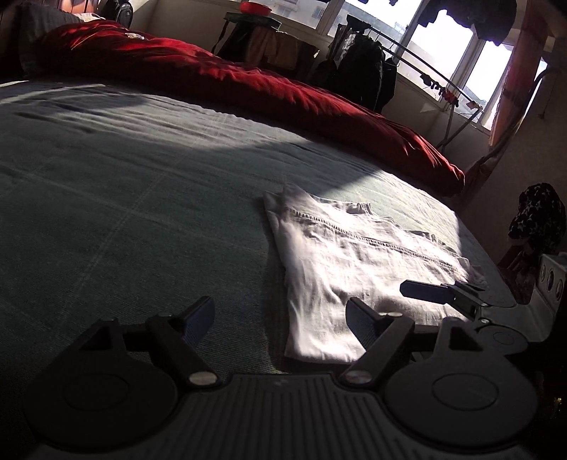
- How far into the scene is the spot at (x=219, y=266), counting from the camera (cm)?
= 22.3
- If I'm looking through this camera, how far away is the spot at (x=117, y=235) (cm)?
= 19.3
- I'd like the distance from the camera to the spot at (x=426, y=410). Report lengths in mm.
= 44
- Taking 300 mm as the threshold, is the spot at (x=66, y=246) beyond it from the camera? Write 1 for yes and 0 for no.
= 0
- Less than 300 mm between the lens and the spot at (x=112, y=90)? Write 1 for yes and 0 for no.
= 0
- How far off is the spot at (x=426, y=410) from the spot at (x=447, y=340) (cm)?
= 3.5
